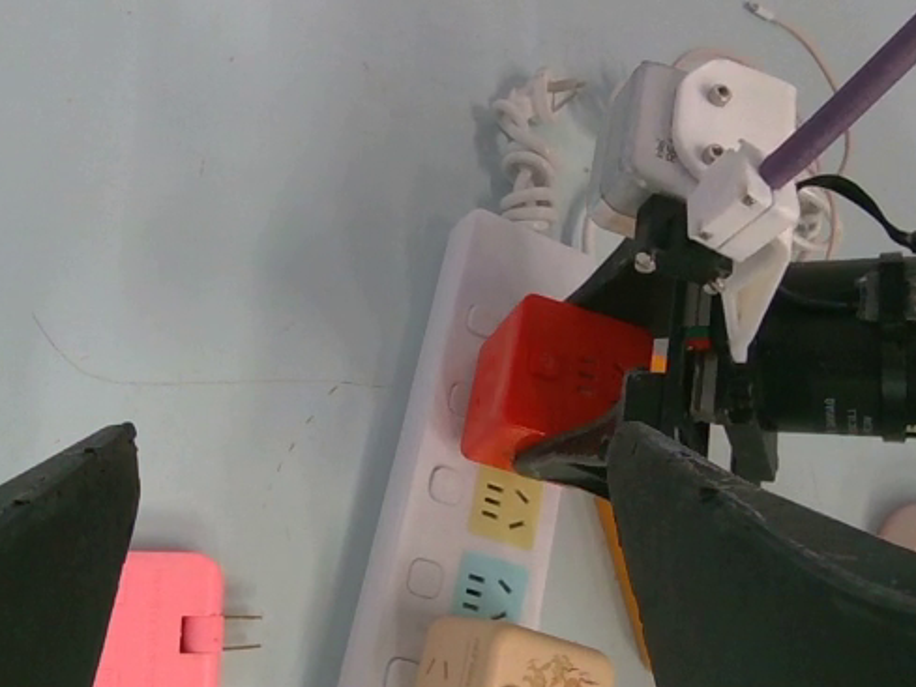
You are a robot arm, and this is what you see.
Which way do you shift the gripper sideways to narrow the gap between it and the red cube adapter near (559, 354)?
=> right
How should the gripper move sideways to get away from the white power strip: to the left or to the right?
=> left
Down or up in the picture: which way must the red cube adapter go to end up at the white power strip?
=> down
